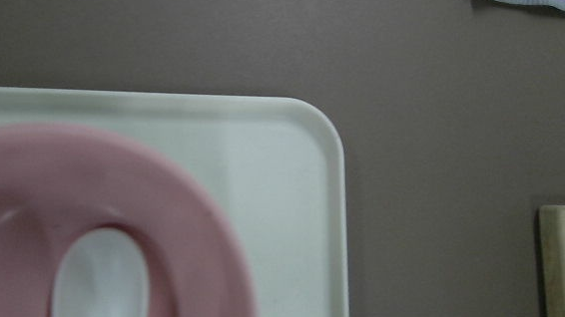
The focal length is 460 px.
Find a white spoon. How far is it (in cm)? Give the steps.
Position in the image: (102, 286)
Endpoints: (52, 308), (147, 312)
Span in the image = √((147 − 52)² + (312 − 308)²) = 95 px
True span ≈ 4.2 cm
Depth = focal length × true span / span in the image = 460 × 4.2 / 95 = 20.3 cm
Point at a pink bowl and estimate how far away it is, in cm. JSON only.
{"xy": [16, 191], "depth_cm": 18.1}
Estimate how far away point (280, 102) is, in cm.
26.5
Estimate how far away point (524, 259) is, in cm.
29.2
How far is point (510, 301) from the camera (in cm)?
28.6
